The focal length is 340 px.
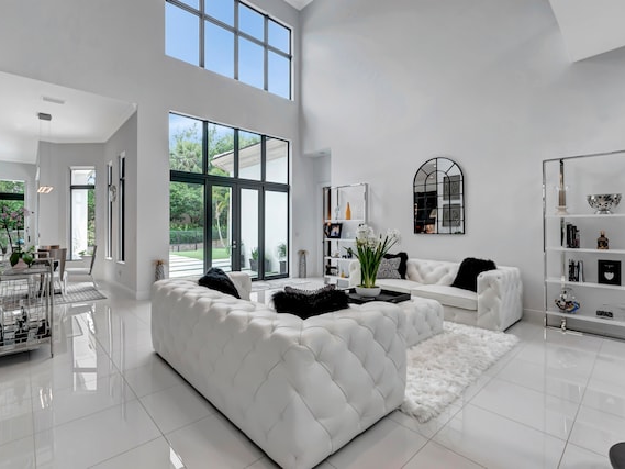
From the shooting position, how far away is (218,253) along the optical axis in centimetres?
702

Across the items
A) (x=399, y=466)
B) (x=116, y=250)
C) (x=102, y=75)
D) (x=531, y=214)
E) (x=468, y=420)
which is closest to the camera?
(x=399, y=466)

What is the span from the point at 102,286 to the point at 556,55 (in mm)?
8478

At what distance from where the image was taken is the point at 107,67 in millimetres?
5363

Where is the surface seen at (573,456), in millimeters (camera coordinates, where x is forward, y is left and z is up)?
(1772, -1401, -1188)

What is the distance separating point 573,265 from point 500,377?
2179 millimetres

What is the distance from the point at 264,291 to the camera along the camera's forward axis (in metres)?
6.28

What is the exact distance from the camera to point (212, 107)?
6648 millimetres

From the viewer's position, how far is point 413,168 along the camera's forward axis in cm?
576

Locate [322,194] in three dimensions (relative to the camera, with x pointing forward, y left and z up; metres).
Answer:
(8.41, -0.25, 0.98)

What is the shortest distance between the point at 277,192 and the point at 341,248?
2.10 m

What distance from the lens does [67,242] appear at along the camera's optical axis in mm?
8200

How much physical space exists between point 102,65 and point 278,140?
3603mm

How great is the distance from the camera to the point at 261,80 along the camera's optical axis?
7633 mm

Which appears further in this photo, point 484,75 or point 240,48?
point 240,48

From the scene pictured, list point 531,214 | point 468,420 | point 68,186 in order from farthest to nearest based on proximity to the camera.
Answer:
1. point 68,186
2. point 531,214
3. point 468,420

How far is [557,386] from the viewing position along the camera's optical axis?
2572 mm

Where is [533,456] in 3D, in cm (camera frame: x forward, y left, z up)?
(178, -118, -119)

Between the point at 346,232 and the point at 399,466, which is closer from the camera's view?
the point at 399,466

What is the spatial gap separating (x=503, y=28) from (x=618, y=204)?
9.33ft

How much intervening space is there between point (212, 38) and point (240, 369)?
696 cm

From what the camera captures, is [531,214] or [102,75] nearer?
[531,214]

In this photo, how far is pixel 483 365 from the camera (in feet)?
9.54
